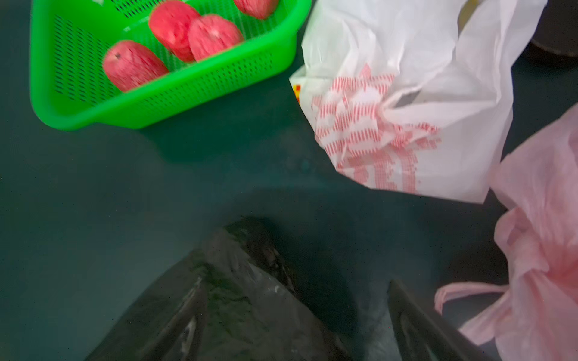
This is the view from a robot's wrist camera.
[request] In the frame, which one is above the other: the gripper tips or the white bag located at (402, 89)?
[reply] the white bag located at (402, 89)
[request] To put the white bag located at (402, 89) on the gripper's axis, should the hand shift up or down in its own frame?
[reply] up
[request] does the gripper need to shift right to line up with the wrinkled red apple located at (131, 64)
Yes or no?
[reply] no
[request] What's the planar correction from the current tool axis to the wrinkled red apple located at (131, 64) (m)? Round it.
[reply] left 0.23 m, up 0.09 m
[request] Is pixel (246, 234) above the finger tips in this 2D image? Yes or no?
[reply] yes
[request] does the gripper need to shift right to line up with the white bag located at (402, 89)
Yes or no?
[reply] yes
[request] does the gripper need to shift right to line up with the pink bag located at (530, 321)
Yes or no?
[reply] yes
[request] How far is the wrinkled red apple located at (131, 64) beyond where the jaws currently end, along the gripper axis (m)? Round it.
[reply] 0.25 m
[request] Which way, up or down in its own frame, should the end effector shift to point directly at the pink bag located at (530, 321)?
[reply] down
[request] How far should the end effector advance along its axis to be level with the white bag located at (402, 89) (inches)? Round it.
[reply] 6 in
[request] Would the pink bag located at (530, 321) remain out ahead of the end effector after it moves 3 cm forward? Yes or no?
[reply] no
